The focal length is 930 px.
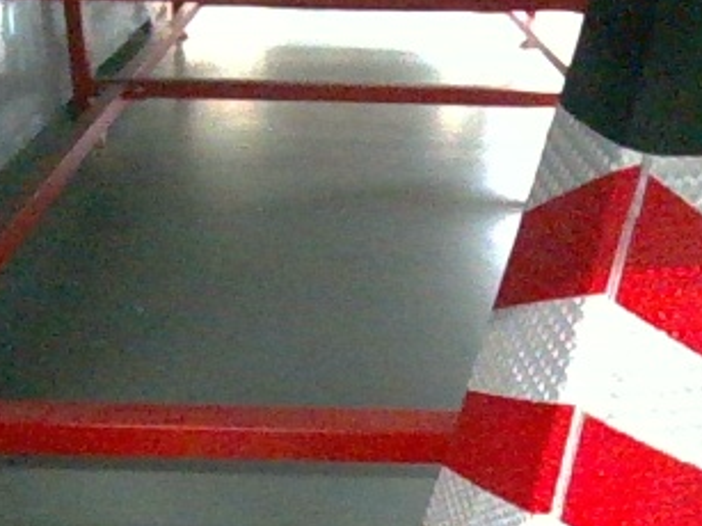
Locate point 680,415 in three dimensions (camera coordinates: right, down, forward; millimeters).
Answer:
(173, 80, 481)

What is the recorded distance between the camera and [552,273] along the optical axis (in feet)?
1.642

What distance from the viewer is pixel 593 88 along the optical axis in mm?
478

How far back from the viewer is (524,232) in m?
0.538

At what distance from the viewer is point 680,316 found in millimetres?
463

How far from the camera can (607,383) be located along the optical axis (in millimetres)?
466

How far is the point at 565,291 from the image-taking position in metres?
0.484

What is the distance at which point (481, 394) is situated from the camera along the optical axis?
0.575 meters

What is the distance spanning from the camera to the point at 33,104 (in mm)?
1856

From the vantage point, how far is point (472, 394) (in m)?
0.594

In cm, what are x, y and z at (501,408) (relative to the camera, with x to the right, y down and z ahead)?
(9.0, 8.7, 54.8)
